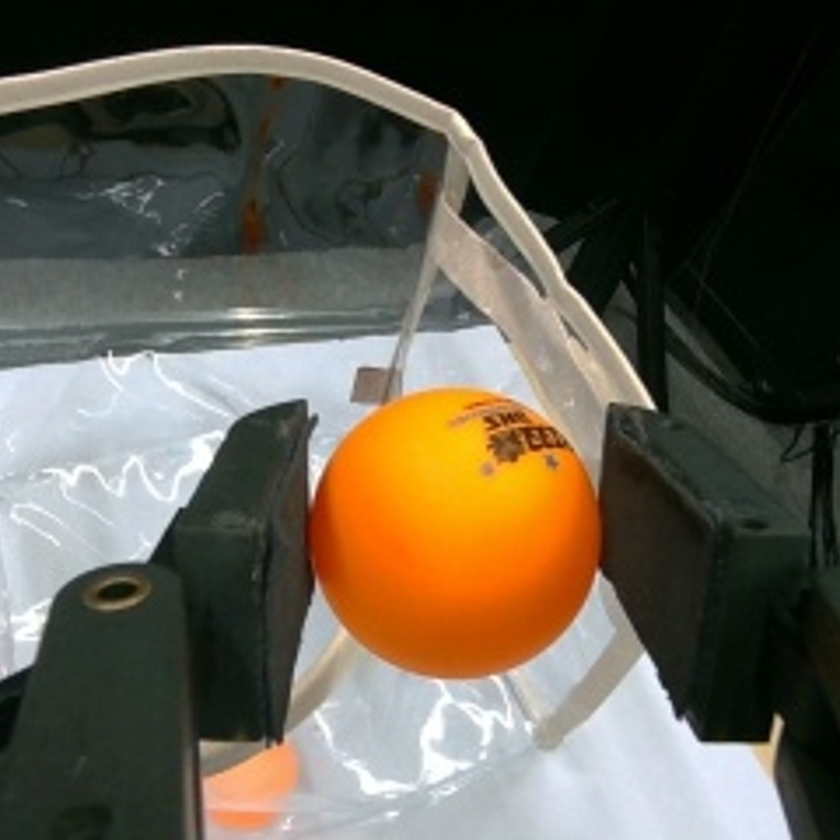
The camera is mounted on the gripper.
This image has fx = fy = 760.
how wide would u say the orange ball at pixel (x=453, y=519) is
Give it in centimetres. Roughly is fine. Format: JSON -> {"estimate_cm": 3}
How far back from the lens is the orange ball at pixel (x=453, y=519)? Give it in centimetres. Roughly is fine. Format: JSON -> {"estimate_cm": 8}
